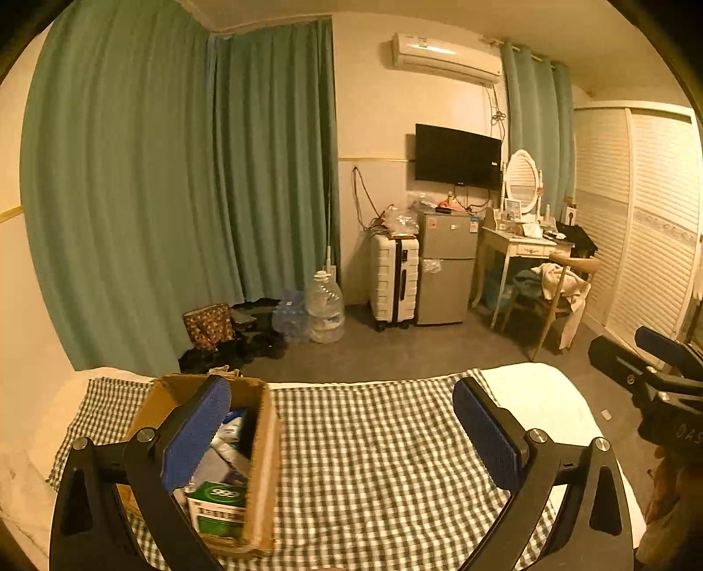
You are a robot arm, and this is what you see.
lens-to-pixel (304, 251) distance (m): 2.04
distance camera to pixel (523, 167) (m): 1.59
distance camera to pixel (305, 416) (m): 0.51
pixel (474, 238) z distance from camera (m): 1.59
